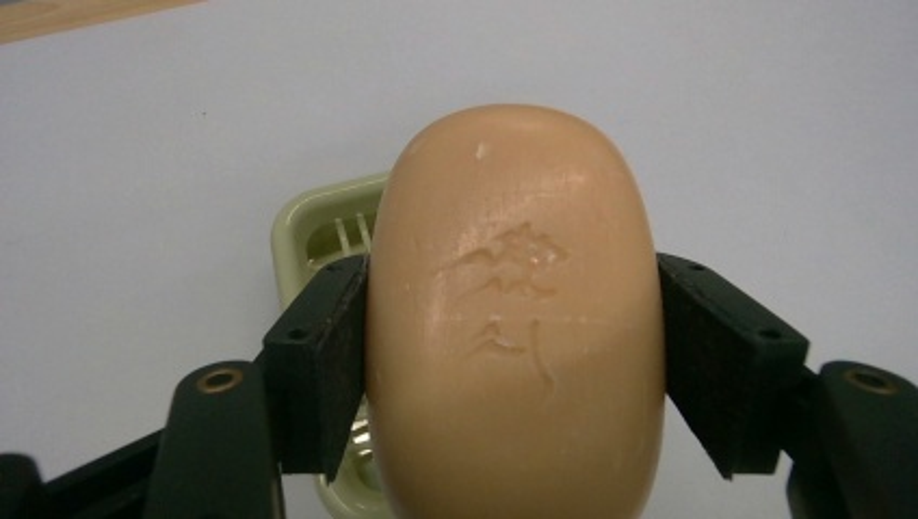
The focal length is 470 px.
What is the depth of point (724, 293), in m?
0.080
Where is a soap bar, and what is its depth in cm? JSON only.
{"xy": [514, 310], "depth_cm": 7.4}
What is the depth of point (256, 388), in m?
0.064
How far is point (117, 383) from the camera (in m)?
0.179
